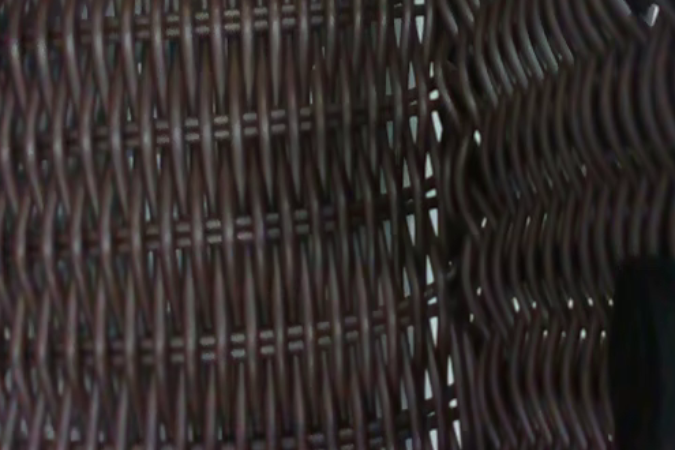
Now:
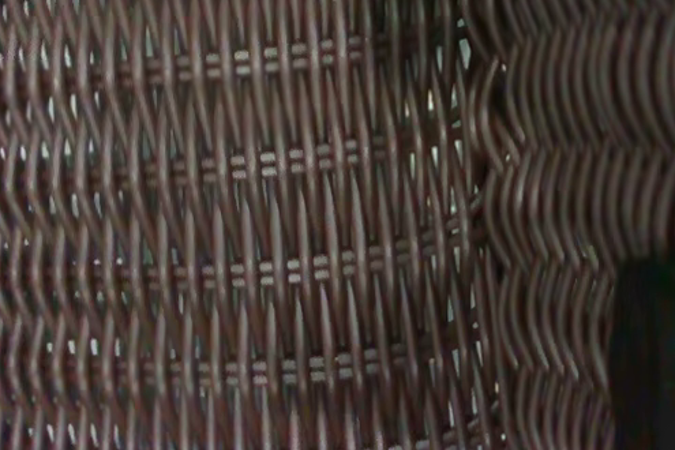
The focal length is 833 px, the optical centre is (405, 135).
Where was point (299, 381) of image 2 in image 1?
out of view
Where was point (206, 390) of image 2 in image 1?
out of view
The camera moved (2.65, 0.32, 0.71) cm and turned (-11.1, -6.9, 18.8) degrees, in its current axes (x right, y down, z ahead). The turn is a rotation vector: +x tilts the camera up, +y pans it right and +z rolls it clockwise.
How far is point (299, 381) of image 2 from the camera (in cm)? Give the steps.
Same point in image 1: out of view, so can't triangulate
Estimated depth ≈ 21.3 cm
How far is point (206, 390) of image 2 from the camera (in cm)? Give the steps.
Same point in image 1: out of view, so can't triangulate
Estimated depth ≈ 21.2 cm
